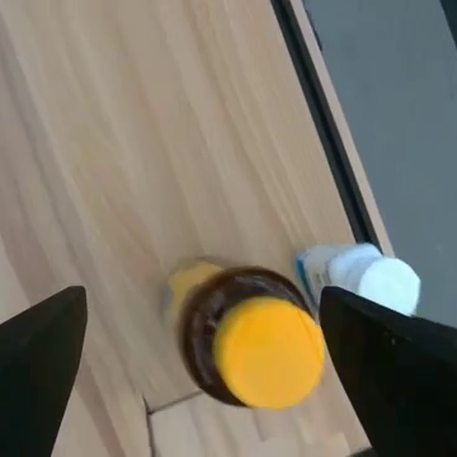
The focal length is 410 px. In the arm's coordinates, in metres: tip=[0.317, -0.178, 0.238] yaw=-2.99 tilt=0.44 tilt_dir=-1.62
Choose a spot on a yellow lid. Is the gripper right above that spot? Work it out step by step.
Yellow lid: at (255, 342)
Spot straight below the gripper: (160, 273)
Gap right in the image ≈ 0.032 m
Gap up in the image ≈ -0.024 m
Image right, in the arm's axes = (cos(yaw), sin(yaw)) = (cos(-2.99), sin(-2.99)) = (-0.989, -0.151)
Image up, in the arm's axes = (-sin(yaw), cos(yaw)) = (0.151, -0.989)
Move = gap right × image right + gap up × image up = 0.032 × (-0.989, -0.151) + (-0.024) × (0.151, -0.989) = (-0.035, 0.019) m
Goal = tip + move = (0.317, -0.178) + (-0.035, 0.019) = (0.282, -0.159) m
Distance to move = √((-0.035)² + 0.019²) = 0.040 m
Lined up (within 0.02 m)? 0.040 ≥ 0.02, so no
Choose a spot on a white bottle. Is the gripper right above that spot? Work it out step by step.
White bottle: at (363, 279)
Spot straight below the gripper: (160, 273)
Gap right in the image ≈ 0.113 m
Gap up in the image ≈ -0.001 m
Image right, in the arm's axes = (cos(yaw), sin(yaw)) = (cos(-2.99), sin(-2.99)) = (-0.989, -0.151)
Image up, in the arm's axes = (-sin(yaw), cos(yaw)) = (0.151, -0.989)
Move = gap right × image right + gap up × image up = 0.113 × (-0.989, -0.151) + (-0.001) × (0.151, -0.989) = (-0.112, -0.016) m
Goal = tip + move = (0.317, -0.178) + (-0.112, -0.016) = (0.205, -0.194) m
Distance to move = √((-0.112)² + (-0.016)²) = 0.113 m
Lined up (within 0.02 m)? 0.113 ≥ 0.02, so no
